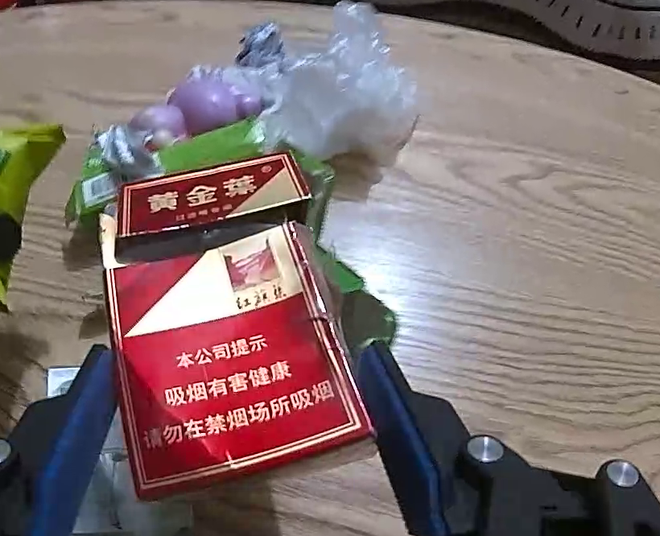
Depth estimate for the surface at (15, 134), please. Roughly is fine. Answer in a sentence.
Seen from the camera, the surface at (15, 134) lies at a depth of 15cm.
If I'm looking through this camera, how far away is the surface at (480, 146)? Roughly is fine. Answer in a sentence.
The picture puts the surface at (480, 146) at a depth of 30cm.
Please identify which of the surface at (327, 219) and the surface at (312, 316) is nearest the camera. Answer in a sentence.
In the depth comparison of the surface at (327, 219) and the surface at (312, 316), the closer one is the surface at (312, 316).
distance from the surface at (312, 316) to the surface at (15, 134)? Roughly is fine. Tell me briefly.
Straight-line distance, the surface at (312, 316) to the surface at (15, 134): 13cm.
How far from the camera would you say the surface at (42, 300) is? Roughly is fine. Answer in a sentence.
The picture puts the surface at (42, 300) at a depth of 21cm.
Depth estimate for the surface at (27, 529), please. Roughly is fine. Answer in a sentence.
The surface at (27, 529) appears at a camera distance of 6cm.
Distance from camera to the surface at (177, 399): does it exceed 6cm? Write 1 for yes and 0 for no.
1
